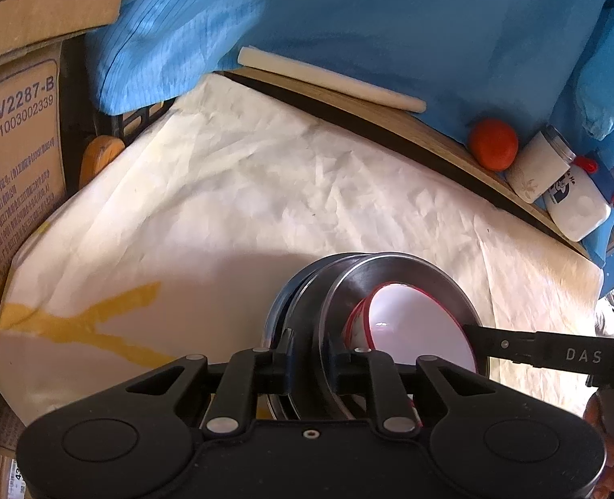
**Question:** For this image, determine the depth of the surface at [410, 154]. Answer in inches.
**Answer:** 14.2 inches.

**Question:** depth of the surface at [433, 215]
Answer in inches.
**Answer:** 13.5 inches.

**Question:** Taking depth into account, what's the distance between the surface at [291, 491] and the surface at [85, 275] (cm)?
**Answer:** 17.3 centimetres.

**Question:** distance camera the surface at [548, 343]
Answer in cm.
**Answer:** 11.9 centimetres.

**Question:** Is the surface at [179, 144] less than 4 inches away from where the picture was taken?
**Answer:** Nope.

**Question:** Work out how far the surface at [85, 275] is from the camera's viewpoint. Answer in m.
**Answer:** 0.148 metres.

